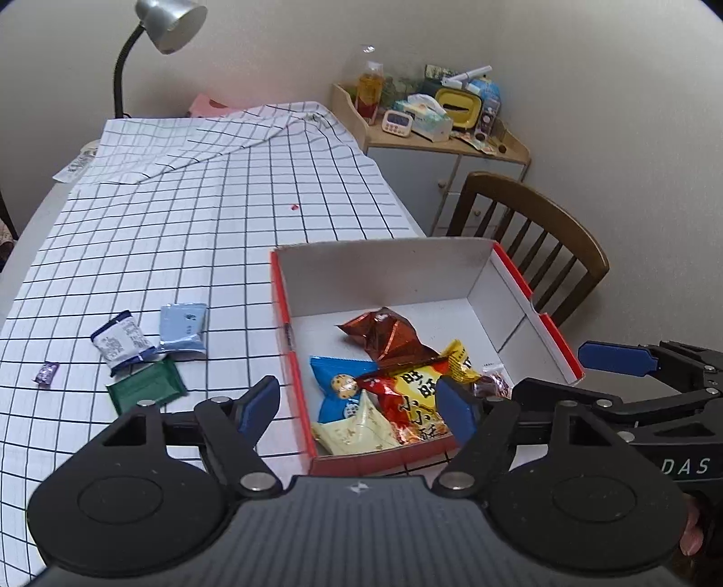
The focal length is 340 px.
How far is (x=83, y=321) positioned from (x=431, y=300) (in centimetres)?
48.7

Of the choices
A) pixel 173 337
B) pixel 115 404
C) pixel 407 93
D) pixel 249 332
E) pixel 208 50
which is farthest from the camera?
pixel 407 93

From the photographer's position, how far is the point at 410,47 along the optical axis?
2.898 ft

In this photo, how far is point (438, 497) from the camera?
55 mm

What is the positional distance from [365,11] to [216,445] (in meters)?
1.153

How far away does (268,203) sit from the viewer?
0.574 m

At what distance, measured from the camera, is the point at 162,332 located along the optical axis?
34.1cm

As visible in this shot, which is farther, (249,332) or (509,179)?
(509,179)

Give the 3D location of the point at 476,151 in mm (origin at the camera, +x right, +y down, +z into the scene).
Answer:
(361, -456, 913)

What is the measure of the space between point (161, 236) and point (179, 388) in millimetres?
282

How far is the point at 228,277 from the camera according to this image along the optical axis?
440mm

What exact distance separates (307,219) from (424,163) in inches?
19.04

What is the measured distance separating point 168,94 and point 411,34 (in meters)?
0.797

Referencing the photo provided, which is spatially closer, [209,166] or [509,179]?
[209,166]

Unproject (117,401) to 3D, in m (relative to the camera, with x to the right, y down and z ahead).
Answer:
(-0.256, 0.107, 0.281)

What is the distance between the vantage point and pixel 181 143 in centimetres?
68.8

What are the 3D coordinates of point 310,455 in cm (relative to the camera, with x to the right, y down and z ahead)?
(-3.2, 10.3, 20.8)

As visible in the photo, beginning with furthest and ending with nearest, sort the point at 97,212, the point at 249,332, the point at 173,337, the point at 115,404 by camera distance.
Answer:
the point at 97,212
the point at 249,332
the point at 173,337
the point at 115,404

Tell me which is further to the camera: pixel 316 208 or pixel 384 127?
pixel 384 127

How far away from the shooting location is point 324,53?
0.838 meters

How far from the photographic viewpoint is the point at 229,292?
425mm

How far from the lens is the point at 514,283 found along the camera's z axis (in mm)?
380

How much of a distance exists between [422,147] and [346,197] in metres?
0.360
